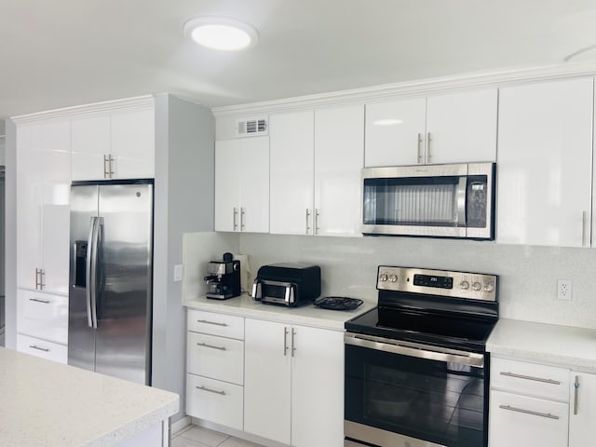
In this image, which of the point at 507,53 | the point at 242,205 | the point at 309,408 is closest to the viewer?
the point at 507,53

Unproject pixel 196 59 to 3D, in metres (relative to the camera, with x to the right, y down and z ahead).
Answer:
(-0.50, -0.82, 2.24)

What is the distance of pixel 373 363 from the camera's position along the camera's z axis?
245cm

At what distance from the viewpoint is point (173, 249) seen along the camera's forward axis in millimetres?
3008

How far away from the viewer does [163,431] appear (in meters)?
1.45

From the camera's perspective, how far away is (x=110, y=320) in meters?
3.15

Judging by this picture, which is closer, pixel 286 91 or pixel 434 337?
pixel 434 337

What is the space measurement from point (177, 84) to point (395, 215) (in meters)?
1.51

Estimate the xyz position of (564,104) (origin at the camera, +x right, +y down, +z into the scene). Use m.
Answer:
(1.34, -0.60, 2.27)

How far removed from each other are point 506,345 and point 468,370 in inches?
8.3

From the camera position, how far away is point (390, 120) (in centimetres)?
271

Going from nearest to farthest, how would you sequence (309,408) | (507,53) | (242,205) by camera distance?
(507,53)
(309,408)
(242,205)

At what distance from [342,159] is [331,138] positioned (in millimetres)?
161

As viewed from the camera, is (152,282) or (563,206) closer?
(563,206)

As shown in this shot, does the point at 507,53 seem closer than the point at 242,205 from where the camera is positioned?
Yes

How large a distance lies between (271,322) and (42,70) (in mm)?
1941

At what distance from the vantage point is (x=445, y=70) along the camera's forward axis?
93.6 inches

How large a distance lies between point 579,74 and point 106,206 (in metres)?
2.97

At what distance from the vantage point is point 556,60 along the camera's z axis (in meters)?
2.19

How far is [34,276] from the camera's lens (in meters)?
3.70

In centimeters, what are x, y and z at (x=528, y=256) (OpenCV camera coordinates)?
(135, 19, 264)

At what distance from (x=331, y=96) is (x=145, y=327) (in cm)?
194

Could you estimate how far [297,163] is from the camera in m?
3.04
